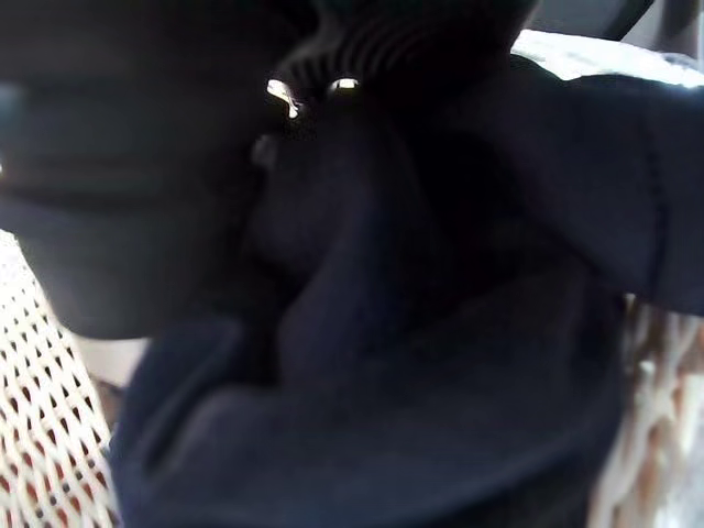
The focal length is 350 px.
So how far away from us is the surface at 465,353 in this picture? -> 6cm
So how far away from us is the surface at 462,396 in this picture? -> 6cm
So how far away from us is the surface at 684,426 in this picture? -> 10cm
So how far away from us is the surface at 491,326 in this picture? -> 7cm
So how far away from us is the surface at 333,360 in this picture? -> 6cm
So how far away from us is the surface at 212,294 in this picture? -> 7cm
